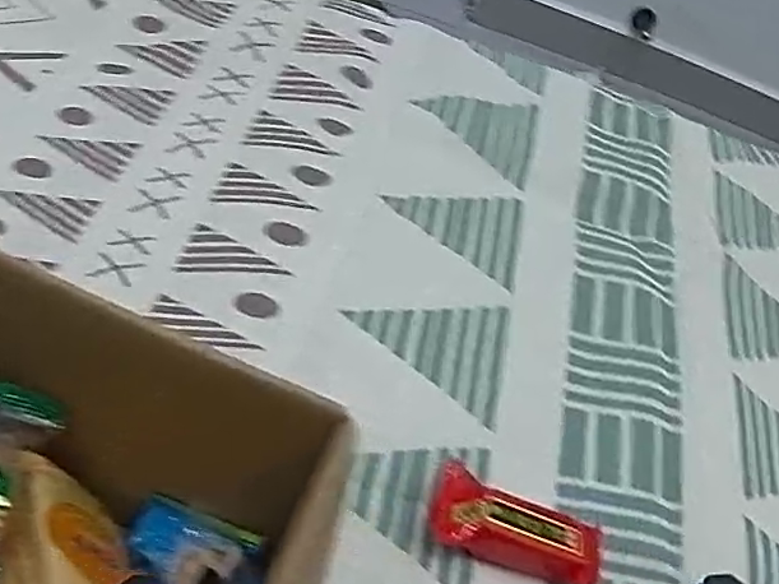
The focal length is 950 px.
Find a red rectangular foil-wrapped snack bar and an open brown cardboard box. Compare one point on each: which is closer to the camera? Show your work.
Red rectangular foil-wrapped snack bar: at (518, 527), depth ≈ 32.1 cm
Open brown cardboard box: at (246, 510), depth ≈ 25.2 cm
Comparison: 25.2 < 32.1
Closer: open brown cardboard box
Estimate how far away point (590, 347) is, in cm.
41.3
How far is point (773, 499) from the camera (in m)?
0.383
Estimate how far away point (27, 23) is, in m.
0.450
